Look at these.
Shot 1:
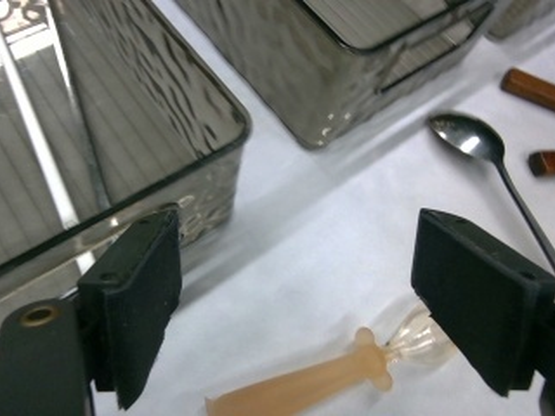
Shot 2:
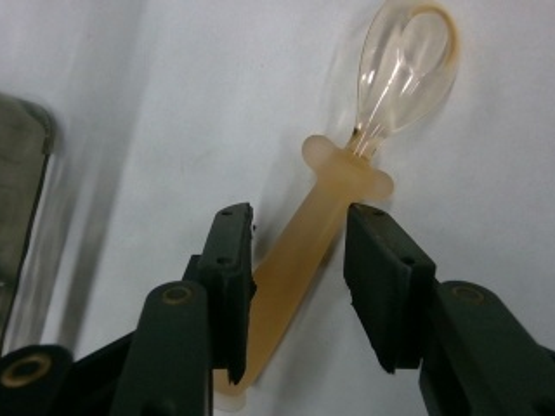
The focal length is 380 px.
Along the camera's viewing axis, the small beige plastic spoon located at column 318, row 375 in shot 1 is 16.1 centimeters out.
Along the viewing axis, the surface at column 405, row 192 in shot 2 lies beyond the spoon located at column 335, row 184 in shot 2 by 2.3 centimeters.
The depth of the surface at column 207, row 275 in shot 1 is 18.2 centimeters.
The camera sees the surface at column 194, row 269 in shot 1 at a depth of 18.2 centimeters.
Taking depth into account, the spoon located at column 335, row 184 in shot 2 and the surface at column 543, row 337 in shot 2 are 7.9 centimeters apart.
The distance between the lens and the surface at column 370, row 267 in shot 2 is 7.8 centimeters.
